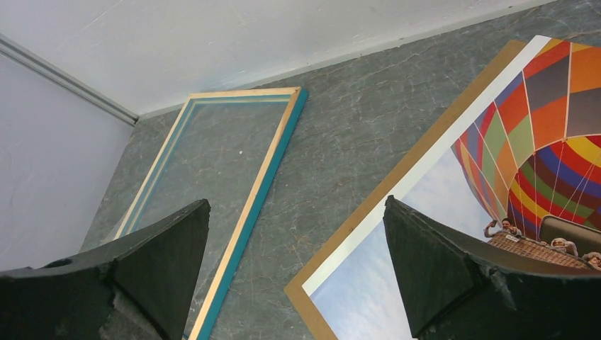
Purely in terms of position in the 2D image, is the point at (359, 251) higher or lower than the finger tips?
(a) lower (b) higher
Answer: (a)
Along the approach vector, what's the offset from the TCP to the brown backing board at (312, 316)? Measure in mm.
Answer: 9mm
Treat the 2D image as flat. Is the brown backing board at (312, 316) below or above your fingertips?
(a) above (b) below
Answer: (b)
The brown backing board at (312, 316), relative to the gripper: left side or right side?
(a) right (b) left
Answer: (a)
